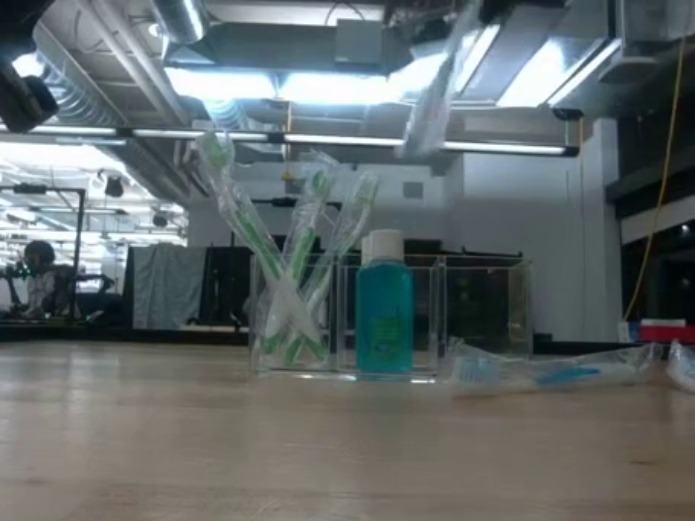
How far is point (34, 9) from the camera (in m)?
0.343
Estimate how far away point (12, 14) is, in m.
0.337
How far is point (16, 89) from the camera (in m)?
0.380
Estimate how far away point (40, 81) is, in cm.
40.5
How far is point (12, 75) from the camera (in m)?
0.374
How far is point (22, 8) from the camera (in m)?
0.337
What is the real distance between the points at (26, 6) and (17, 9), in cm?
0.6
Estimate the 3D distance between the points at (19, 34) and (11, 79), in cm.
3.4
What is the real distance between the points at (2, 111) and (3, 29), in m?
0.057
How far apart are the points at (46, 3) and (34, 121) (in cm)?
8.3
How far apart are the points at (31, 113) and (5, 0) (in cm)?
10.3
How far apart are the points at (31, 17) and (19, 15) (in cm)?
2.9
